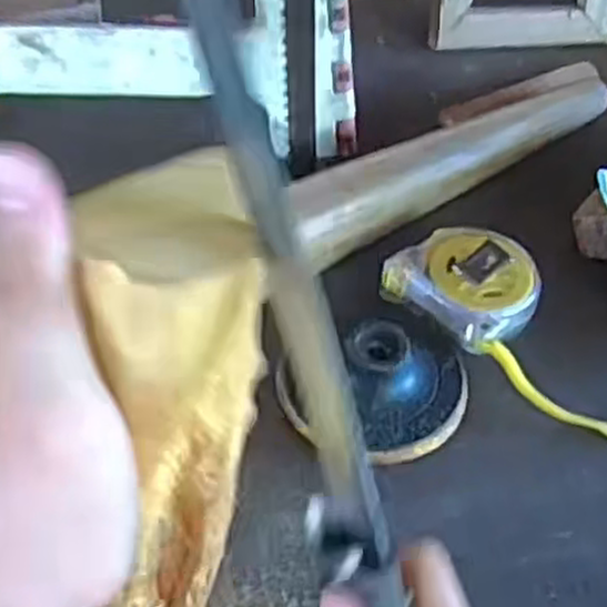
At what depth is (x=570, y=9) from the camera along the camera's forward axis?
0.634 meters

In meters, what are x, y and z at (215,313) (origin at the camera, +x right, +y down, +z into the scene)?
(-0.020, 0.002, 0.207)

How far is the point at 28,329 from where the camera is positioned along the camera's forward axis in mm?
191

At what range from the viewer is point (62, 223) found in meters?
0.192

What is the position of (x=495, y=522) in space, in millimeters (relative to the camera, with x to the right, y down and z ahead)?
(86, 98, 386)

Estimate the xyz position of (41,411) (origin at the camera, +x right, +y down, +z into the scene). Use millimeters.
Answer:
(-57, 23, 195)

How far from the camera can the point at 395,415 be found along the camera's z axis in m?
0.406

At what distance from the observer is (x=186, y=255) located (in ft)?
0.649

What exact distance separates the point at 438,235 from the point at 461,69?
0.620 feet

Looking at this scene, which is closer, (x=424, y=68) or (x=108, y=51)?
(x=108, y=51)

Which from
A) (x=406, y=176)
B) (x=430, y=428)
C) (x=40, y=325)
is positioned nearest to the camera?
(x=40, y=325)

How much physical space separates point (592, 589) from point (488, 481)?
6.4cm

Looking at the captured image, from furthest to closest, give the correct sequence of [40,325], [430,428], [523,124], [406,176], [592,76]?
[592,76]
[523,124]
[406,176]
[430,428]
[40,325]

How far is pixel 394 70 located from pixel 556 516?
342 millimetres

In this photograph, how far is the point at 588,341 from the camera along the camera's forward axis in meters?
0.455

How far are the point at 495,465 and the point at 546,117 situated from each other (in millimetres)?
252

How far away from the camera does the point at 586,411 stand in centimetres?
42.5

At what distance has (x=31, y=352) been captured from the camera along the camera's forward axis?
0.630 feet

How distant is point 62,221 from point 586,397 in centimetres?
31.5

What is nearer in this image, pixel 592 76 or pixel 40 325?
pixel 40 325

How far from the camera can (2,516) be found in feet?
0.678

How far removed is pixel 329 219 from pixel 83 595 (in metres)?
0.271
